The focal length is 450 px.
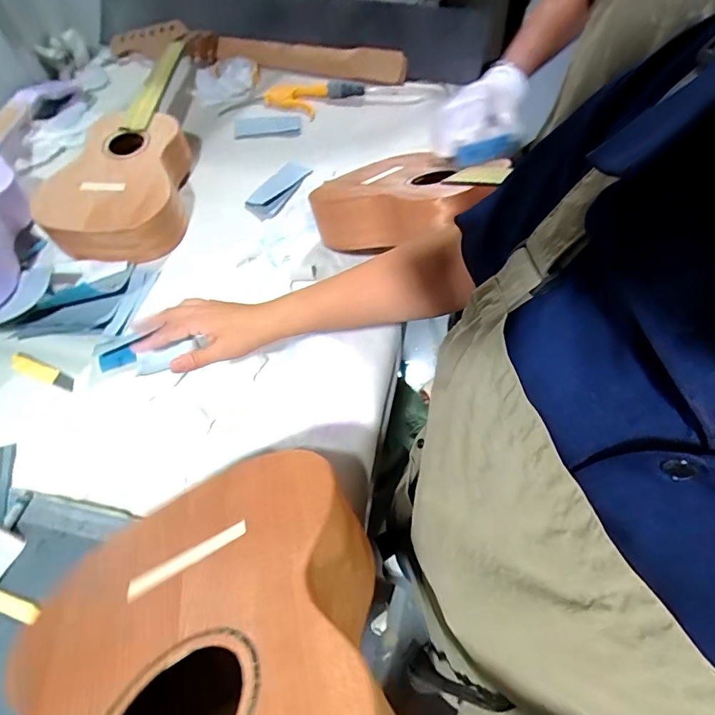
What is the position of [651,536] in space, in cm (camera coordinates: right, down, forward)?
(10.6, 6.4, 16.0)

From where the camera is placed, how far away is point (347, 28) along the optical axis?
0.845m

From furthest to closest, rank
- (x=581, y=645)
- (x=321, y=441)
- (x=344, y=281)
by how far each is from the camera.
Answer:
1. (x=321, y=441)
2. (x=344, y=281)
3. (x=581, y=645)

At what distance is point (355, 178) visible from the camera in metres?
0.629

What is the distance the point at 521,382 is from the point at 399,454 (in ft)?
3.183

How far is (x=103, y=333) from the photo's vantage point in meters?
0.607

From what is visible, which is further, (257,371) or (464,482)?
(257,371)

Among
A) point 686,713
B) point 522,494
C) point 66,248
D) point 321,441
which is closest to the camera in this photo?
point 686,713

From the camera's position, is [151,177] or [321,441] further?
[151,177]

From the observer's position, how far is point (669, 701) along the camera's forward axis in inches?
5.80

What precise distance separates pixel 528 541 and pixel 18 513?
536mm

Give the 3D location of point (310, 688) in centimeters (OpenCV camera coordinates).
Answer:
(-2.0, 14.0, 18.8)

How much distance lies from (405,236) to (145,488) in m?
0.433

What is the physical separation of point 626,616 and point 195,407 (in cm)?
50.3

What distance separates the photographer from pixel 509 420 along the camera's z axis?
0.214 m

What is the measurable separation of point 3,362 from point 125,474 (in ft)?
0.830

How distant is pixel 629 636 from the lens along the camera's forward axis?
15.8cm

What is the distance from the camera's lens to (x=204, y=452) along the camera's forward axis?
0.535 metres

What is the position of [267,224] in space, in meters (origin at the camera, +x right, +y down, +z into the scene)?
(-0.147, -0.216, 0.723)

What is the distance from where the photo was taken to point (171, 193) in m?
0.680

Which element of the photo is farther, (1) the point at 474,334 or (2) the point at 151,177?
(2) the point at 151,177

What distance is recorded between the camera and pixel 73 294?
60.3 centimetres

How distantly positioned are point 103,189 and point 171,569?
1.928ft
